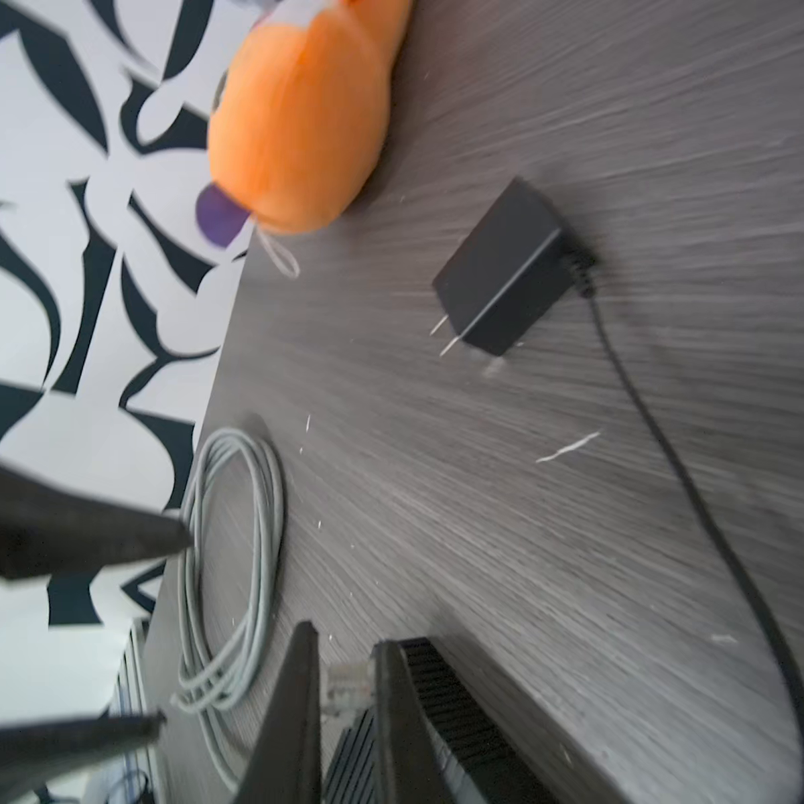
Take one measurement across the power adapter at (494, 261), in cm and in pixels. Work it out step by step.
Actual size ~ 4.0 cm
Edges: (469, 233), (541, 315)
Apparent size = sqrt((541 - 469)**2 + (315 - 233)**2) = 109 px
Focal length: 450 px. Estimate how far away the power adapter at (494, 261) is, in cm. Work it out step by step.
Distance from the camera = focal length * actual size / apparent size = 450 * 4.0 / 109 = 16.5 cm
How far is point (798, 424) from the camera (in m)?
0.107
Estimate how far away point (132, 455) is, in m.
0.558
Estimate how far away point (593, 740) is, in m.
0.129
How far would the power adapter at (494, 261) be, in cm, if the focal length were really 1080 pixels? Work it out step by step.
Distance from the camera = focal length * actual size / apparent size = 1080 * 4.0 / 109 = 39.6 cm
